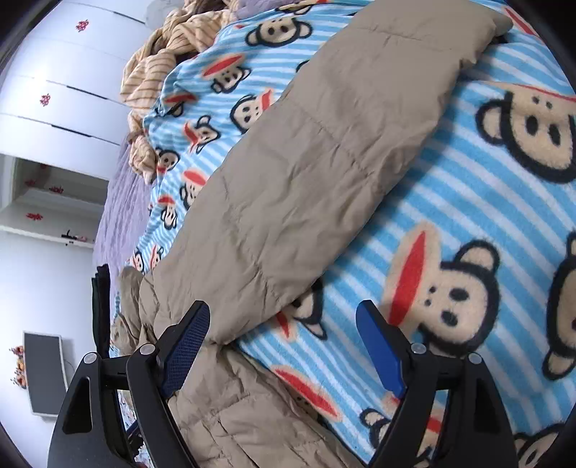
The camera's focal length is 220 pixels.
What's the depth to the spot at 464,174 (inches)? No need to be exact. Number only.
3
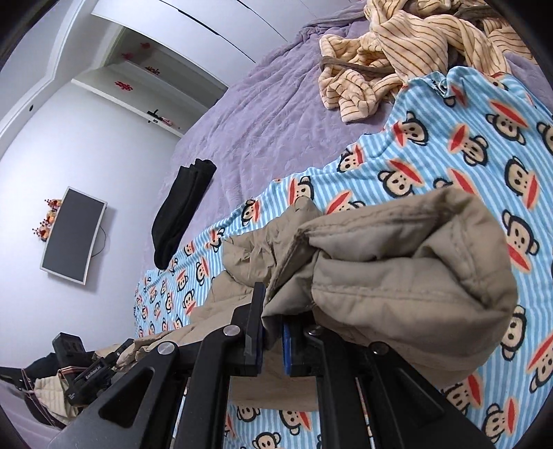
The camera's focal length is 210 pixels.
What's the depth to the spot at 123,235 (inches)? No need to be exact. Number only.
59
